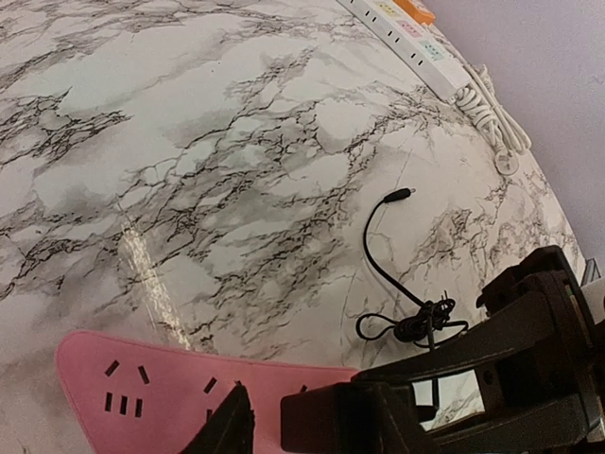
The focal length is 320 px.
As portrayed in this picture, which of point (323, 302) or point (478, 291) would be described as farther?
point (478, 291)

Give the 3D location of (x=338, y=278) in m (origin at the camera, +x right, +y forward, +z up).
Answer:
(0.019, 0.201, -0.028)

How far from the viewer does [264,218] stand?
0.638ft

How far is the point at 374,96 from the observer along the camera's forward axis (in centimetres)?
29.4

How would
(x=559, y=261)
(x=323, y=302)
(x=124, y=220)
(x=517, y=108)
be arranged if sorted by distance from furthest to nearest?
1. (x=517, y=108)
2. (x=323, y=302)
3. (x=124, y=220)
4. (x=559, y=261)

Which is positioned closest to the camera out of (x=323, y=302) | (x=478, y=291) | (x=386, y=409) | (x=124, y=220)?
(x=386, y=409)

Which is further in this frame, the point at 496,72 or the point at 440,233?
the point at 496,72

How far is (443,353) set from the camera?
0.100m

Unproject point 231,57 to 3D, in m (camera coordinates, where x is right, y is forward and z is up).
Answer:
(-0.065, 0.236, 0.148)

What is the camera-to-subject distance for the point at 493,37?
0.445 m

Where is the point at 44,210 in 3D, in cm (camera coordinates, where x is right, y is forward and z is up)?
(-14.9, 13.8, 1.3)

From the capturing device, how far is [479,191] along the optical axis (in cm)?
31.4

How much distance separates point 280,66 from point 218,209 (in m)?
0.152

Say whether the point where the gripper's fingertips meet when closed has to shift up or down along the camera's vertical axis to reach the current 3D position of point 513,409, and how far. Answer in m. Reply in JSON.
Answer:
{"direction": "down", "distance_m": 0.017}

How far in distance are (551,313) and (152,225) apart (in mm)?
196

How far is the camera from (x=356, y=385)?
0.307 ft

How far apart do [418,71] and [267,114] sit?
0.237 meters

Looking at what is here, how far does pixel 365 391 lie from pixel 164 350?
0.086m

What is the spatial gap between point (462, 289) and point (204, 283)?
20.4 cm

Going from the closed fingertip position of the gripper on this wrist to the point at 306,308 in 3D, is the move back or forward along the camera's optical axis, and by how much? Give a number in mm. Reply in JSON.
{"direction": "forward", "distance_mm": 91}

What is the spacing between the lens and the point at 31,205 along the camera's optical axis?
13.4 cm

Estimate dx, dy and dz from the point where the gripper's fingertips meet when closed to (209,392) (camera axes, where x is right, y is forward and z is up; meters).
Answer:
(-0.044, 0.030, -0.015)

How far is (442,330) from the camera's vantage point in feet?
0.723

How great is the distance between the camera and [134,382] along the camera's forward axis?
0.110 m

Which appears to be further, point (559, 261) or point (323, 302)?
point (323, 302)

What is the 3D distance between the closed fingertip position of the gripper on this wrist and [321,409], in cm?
0.8

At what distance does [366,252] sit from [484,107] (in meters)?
0.290
